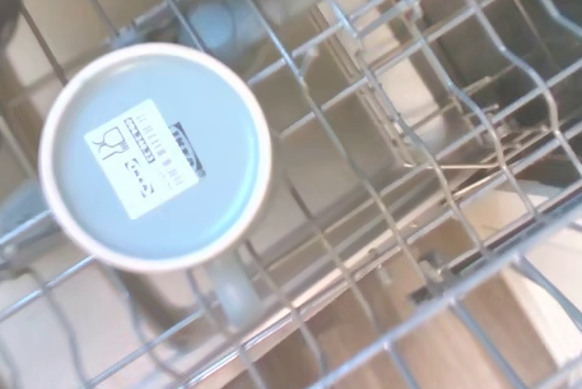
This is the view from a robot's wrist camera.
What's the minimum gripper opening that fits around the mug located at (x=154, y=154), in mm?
Somewhere near 76 millimetres.
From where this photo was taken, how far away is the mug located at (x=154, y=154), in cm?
The depth is 25 centimetres.
